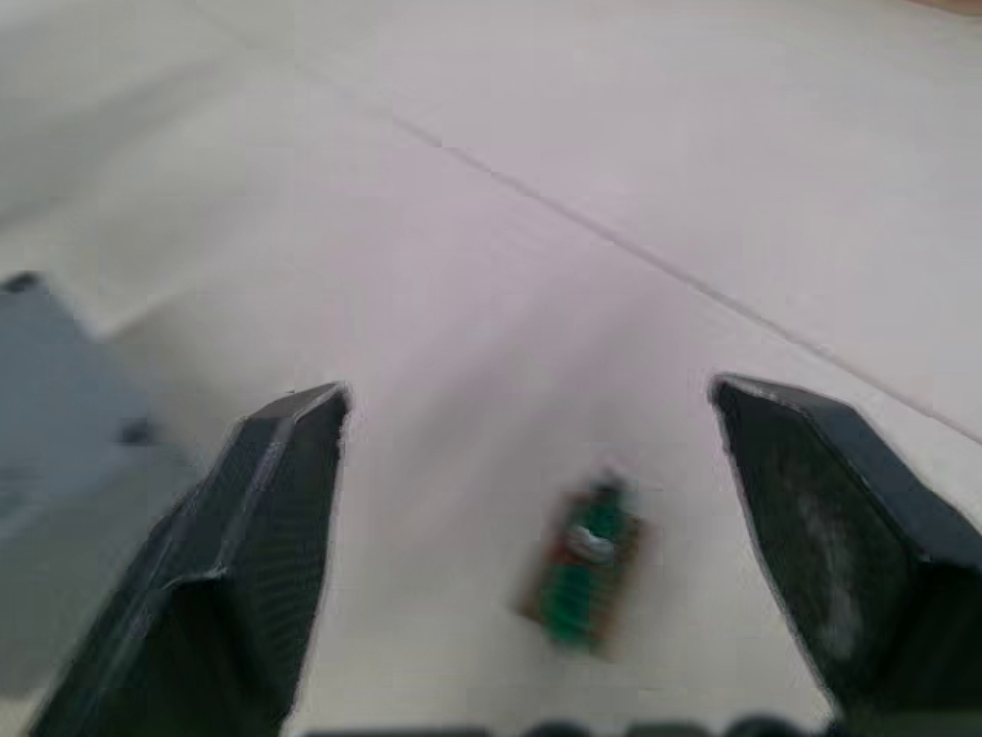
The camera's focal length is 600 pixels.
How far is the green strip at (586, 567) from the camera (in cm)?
15.9
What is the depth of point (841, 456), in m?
0.07
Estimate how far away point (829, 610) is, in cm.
6.8
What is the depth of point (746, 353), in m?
0.21
